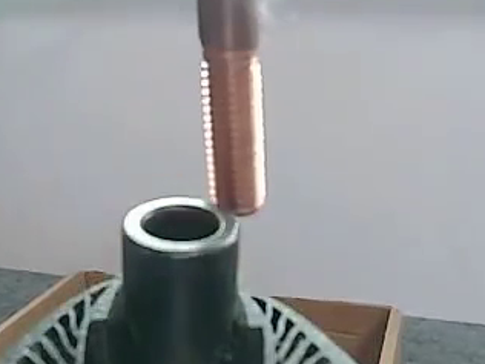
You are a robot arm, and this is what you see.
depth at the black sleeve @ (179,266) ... 10.3 centimetres.
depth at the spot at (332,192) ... 44.9 centimetres.
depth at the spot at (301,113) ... 43.4 centimetres.
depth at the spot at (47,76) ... 47.0 centimetres.
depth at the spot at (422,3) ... 39.2 centimetres.
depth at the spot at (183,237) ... 11.7 centimetres.
